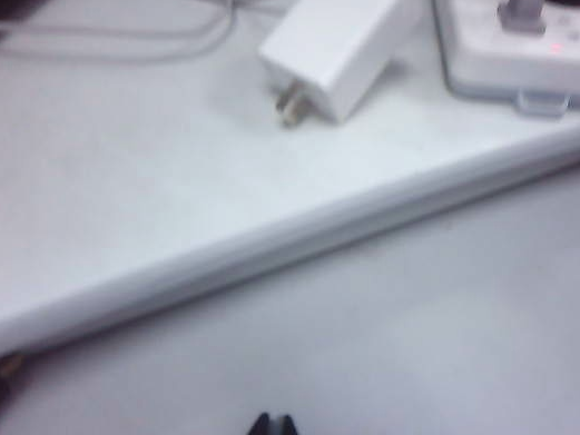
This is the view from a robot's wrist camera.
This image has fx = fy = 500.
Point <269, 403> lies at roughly 188mm from the camera.
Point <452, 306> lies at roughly 214mm from the camera.
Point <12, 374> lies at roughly 198mm from the camera.
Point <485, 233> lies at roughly 243mm from the camera.
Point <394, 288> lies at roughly 222mm from the camera.
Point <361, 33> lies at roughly 203mm from the camera.
